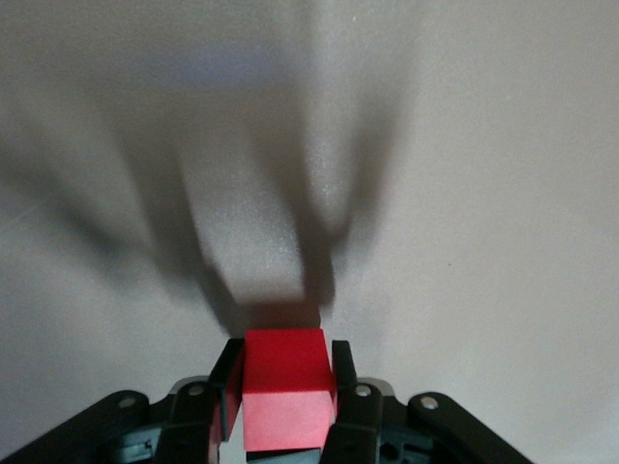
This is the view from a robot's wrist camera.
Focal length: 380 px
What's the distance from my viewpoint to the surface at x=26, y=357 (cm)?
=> 15.9 cm.
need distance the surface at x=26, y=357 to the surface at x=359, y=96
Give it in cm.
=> 17.2 cm.
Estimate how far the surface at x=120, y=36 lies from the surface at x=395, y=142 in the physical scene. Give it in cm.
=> 8.5 cm.
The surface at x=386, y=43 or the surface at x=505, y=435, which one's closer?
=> The surface at x=386, y=43.
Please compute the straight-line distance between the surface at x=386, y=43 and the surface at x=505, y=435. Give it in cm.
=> 27.7 cm.
